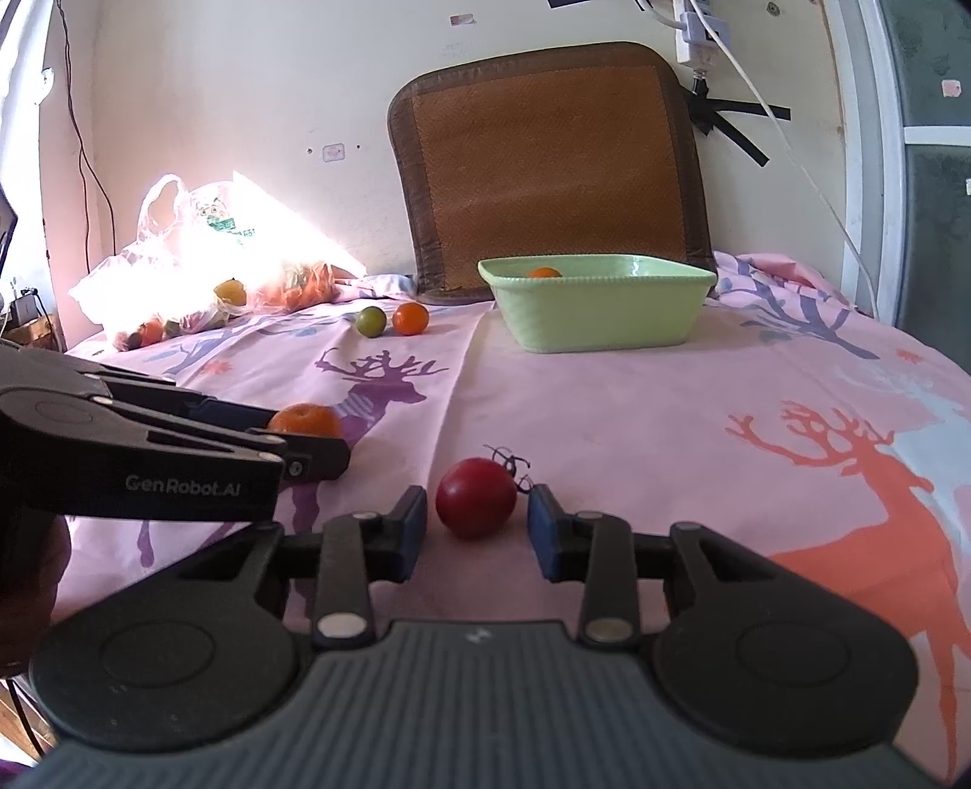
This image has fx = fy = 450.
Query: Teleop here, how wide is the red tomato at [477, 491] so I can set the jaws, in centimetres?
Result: It measures about 2.6cm.
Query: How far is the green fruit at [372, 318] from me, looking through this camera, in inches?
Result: Maybe 14.8in.
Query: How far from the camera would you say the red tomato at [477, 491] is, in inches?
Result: The red tomato at [477, 491] sits about 5.2in away.
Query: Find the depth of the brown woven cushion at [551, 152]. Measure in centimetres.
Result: About 49.6cm.
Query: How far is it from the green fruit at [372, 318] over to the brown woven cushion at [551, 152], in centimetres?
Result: Somewhere around 31.6cm.
